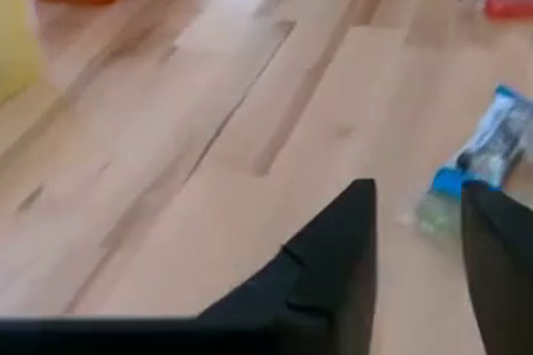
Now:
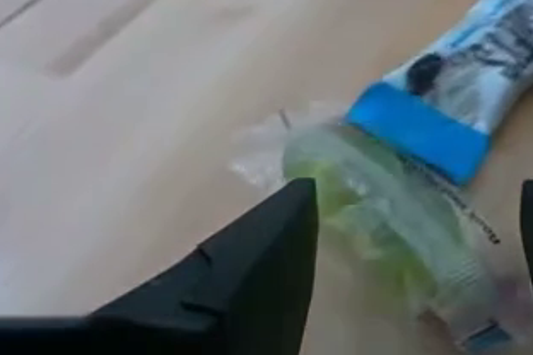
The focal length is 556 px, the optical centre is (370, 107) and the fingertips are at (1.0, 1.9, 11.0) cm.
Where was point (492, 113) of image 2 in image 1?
[498, 177]
